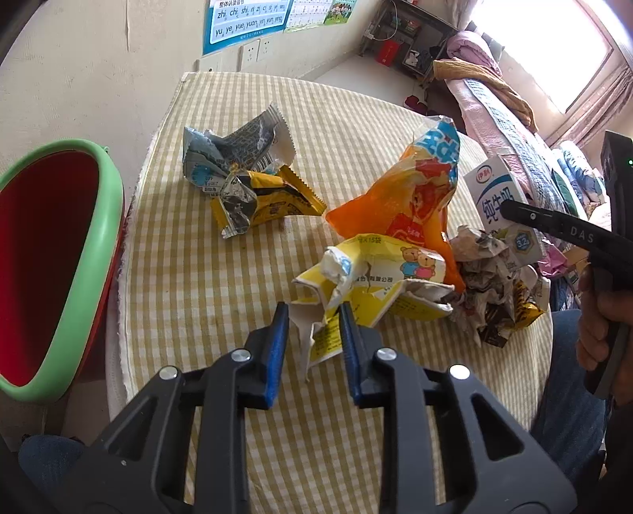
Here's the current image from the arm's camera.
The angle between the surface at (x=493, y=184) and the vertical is 9°.
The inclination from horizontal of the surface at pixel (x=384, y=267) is 30°.
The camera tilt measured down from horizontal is 61°.
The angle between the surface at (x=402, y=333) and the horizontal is 0°.
